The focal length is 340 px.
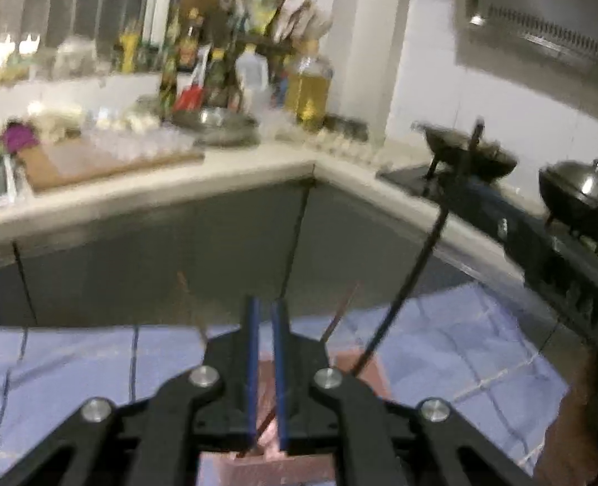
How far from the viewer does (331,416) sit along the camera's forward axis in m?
0.072

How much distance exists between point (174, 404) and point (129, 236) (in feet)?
1.943

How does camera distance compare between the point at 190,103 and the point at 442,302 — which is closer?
the point at 442,302

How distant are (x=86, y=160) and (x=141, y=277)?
0.267 m

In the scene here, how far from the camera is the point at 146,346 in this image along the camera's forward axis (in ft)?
1.313

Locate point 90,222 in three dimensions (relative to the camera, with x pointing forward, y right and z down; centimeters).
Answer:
(51.0, -35.5, -3.3)

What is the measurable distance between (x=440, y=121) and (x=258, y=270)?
855 millimetres

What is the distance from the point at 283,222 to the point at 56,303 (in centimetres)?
61.5

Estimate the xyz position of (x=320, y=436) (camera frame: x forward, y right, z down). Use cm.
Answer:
(6.7, 0.6, 4.3)

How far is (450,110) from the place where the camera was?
3.644 ft

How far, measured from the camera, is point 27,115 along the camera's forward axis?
0.630 meters

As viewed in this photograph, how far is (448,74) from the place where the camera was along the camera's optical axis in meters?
1.070

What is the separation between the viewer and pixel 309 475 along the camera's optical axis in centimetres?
27.7

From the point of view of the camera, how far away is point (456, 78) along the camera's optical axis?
1056 millimetres

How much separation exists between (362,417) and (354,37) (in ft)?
4.537

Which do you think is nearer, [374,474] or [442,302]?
[374,474]

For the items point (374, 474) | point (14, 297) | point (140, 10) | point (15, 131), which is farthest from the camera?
point (140, 10)

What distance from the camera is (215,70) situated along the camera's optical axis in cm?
96.6

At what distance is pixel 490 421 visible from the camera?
396mm

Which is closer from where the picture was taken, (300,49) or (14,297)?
(14,297)

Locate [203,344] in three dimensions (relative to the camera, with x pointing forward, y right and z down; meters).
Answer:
(0.438, -0.127, 0.139)

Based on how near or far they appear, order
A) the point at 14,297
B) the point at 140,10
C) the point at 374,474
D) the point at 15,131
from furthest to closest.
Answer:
the point at 140,10, the point at 15,131, the point at 14,297, the point at 374,474

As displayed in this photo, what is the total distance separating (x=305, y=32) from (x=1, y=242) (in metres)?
1.143
